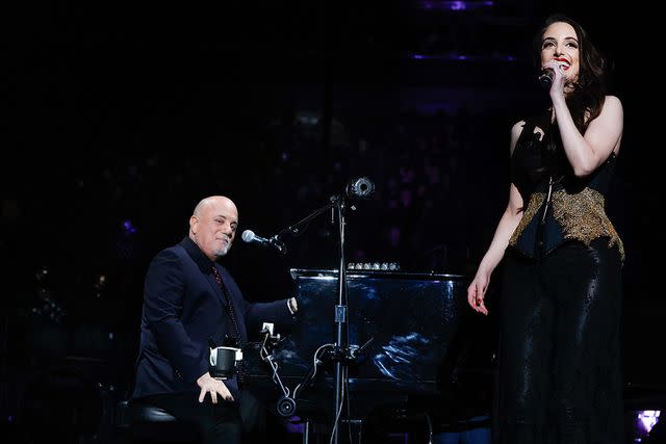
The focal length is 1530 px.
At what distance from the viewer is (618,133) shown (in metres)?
4.54

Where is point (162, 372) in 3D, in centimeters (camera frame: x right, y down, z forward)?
(-83, 73, 741)

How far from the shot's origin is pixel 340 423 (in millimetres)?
6137

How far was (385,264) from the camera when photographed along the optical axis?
670 cm

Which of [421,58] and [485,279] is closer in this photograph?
[485,279]

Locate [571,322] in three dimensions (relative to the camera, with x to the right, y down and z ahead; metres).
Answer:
(0.66, 0.28, 4.19)

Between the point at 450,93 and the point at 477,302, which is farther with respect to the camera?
the point at 450,93

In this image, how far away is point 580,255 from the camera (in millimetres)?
4277

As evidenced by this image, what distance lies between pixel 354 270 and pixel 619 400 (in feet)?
7.66

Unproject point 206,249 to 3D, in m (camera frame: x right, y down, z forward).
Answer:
(-0.69, 0.15, 8.34)

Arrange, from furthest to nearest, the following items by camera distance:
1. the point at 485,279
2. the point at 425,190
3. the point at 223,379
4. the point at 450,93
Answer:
1. the point at 450,93
2. the point at 425,190
3. the point at 223,379
4. the point at 485,279

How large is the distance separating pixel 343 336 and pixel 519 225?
1.58 meters

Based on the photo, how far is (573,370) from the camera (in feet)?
13.6

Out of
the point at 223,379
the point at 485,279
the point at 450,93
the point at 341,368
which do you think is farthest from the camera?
the point at 450,93

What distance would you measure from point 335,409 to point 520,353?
5.44 ft

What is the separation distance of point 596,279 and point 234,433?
10.7 ft

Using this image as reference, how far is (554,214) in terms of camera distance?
4445mm

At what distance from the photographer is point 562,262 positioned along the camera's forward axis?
4.30 m

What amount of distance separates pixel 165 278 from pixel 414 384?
1.70 meters

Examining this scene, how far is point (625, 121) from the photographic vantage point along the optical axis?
1241cm

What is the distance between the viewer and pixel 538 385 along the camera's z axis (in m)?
4.29

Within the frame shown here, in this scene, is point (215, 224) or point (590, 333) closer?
point (590, 333)

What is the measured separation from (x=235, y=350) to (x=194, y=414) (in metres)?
0.53
